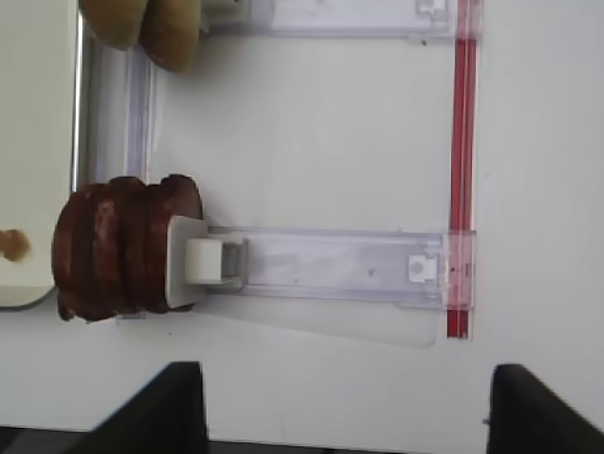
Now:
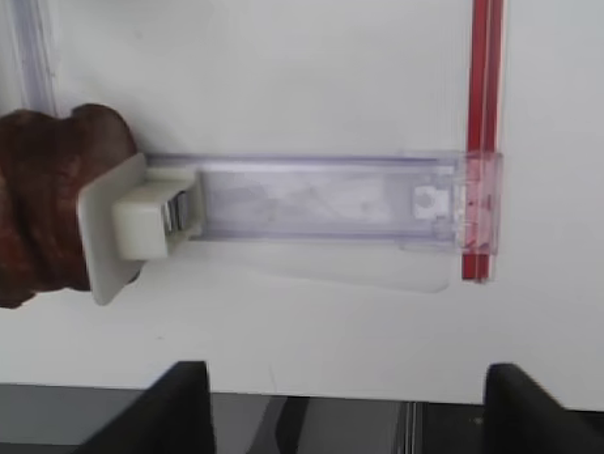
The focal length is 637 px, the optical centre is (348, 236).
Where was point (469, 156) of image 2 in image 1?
[451, 233]
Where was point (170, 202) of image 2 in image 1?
[227, 243]
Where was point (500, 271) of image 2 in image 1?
[477, 331]
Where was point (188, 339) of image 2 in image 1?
[217, 387]
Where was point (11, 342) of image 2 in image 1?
[65, 387]
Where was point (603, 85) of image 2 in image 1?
[546, 184]
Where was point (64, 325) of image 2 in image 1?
[114, 371]
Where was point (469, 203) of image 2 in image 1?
[452, 269]
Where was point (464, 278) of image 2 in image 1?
[448, 335]
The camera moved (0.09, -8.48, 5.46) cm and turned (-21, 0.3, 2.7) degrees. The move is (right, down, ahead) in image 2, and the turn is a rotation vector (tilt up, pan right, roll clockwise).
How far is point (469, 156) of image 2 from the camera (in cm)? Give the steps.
Match in image 1: (451, 233)
Lens distortion: small
Without the rotation = (451, 233) rotated by (21, -0.3, -2.7) degrees = (449, -17)
Disparity in y = -17 - 156 = -173 px
Pixels from centre = -17 - 236 = -253 px
Depth = (focal length · move down - pixels from centre · move ahead) / disparity = (637 · (-8.48) - (-253) · 5.46) / (-173) = (-5401.76 - (-1381.38)) / (-173) = -4020.38 / (-173) = 23.2 cm
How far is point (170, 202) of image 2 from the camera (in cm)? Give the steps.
Match in image 1: (227, 243)
Lens distortion: small
Without the rotation = (227, 243) rotated by (21, -0.3, -2.7) degrees = (210, 6)
Disparity in y = 6 - 202 = -196 px
Pixels from centre = 6 - 236 = -230 px
Depth = (focal length · move down - pixels from centre · move ahead) / disparity = (637 · (-8.48) - (-230) · 5.46) / (-196) = (-5401.76 - (-1255.8)) / (-196) = -4145.96 / (-196) = 21.2 cm
